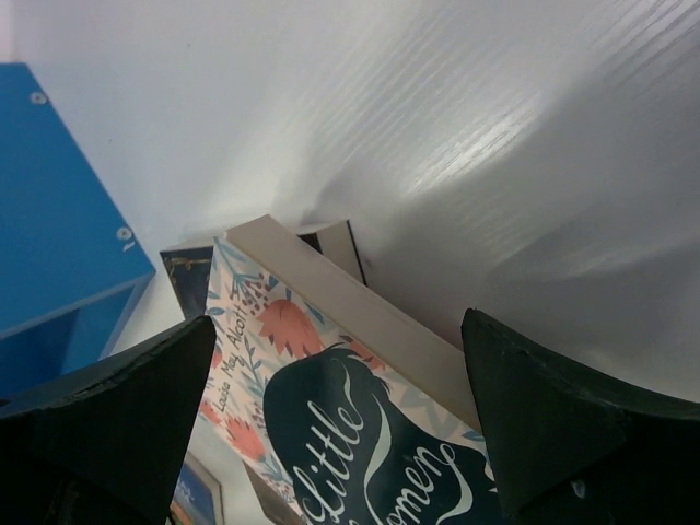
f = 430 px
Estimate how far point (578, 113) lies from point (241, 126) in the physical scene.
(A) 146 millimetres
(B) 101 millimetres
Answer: A
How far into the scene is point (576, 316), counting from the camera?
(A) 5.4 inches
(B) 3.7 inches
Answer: A
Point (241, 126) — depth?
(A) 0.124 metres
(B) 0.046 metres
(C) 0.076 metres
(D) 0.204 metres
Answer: D
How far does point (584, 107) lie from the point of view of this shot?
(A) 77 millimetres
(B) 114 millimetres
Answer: B
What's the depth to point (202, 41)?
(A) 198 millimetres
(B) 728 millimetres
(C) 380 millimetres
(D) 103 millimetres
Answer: A
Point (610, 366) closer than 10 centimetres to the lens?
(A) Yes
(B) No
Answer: B
